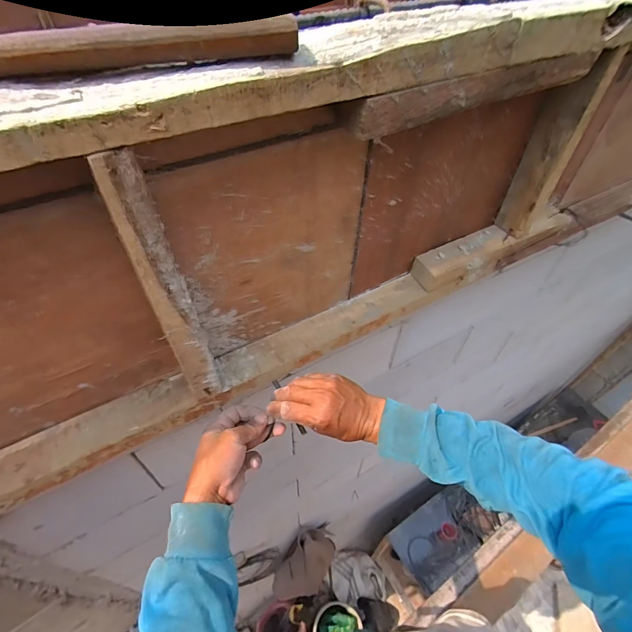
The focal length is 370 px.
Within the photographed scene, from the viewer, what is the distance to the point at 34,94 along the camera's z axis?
0.755 feet

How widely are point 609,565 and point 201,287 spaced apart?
456 millimetres

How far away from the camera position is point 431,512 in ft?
7.458

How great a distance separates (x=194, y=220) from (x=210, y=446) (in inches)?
9.45

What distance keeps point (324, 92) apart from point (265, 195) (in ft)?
0.429

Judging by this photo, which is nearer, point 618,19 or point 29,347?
point 29,347

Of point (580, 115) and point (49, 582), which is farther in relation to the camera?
point (49, 582)

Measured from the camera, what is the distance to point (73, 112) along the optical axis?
229 millimetres

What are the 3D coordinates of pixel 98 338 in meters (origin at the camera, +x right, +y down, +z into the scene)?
(-0.249, 0.026, 0.423)

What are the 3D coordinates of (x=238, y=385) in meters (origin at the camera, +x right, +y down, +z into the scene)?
(-0.110, 0.099, 0.523)

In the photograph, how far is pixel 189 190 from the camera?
0.355 m

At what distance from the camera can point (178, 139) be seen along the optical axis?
316mm

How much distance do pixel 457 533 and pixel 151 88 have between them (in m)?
2.616

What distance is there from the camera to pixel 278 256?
479mm

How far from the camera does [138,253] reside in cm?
30.8

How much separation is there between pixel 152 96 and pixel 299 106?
0.111 m

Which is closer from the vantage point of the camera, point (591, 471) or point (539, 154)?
point (591, 471)

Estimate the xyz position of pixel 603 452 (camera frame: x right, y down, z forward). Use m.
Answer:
(1.204, 0.571, 1.553)

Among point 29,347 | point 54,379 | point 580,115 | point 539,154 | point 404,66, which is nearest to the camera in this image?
point 404,66

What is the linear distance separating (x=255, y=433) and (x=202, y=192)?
27.5 centimetres

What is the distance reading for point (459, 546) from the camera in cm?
217.7

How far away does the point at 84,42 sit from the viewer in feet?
0.758

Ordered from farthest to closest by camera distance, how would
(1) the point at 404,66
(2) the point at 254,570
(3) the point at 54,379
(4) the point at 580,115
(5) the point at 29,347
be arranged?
(2) the point at 254,570 → (4) the point at 580,115 → (3) the point at 54,379 → (5) the point at 29,347 → (1) the point at 404,66
